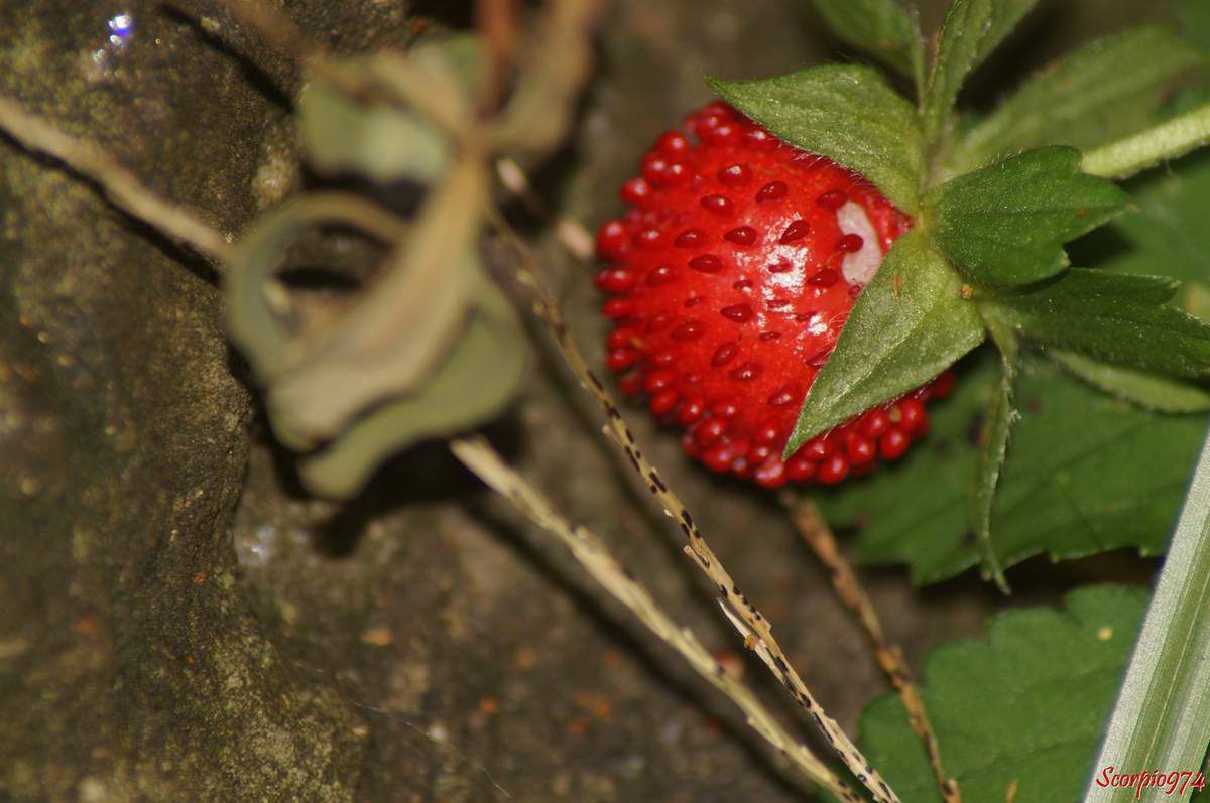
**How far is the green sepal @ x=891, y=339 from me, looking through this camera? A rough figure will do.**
0.05 m.

